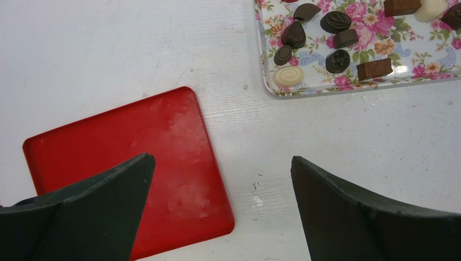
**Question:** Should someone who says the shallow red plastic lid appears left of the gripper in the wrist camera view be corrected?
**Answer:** no

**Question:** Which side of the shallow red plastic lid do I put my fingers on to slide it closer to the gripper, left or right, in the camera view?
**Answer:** left

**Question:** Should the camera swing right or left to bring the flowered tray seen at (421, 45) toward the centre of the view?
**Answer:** right

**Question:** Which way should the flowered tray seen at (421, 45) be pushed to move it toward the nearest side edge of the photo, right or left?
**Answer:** right

